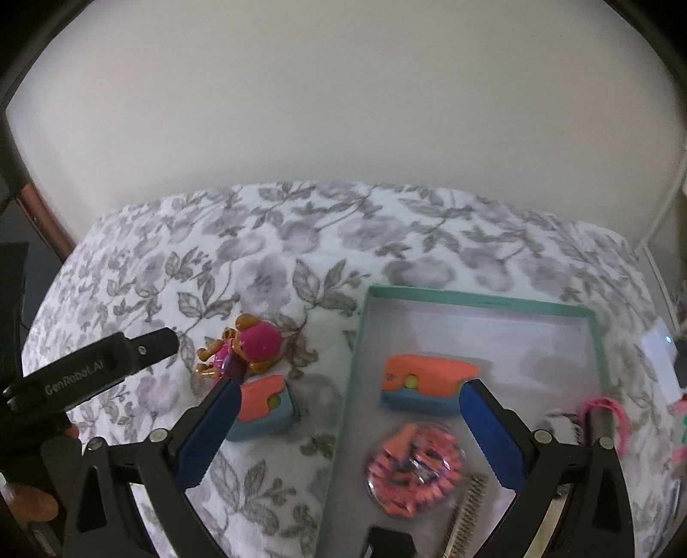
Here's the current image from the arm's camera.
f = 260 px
| pixel [193, 367] depth (cm) | 22.2 |
| d(pixel [315, 322], pixel [290, 240]) (cm) | 11.6 |
| pixel [423, 359] depth value (cm) | 18.6 |
| pixel [315, 151] depth value (cm) | 34.4 |
| pixel [494, 495] camera depth (cm) | 13.6 |
